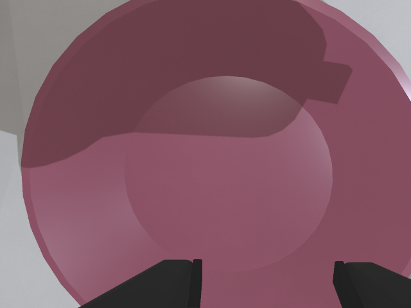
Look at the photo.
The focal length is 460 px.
[INFO] depth at the plate at 228,152: 17 centimetres
[INFO] farther target (the spot at pixel 377,245, the spot at pixel 18,187): the spot at pixel 18,187
[INFO] nearer of the spot at pixel 130,24 and the spot at pixel 21,15: the spot at pixel 130,24
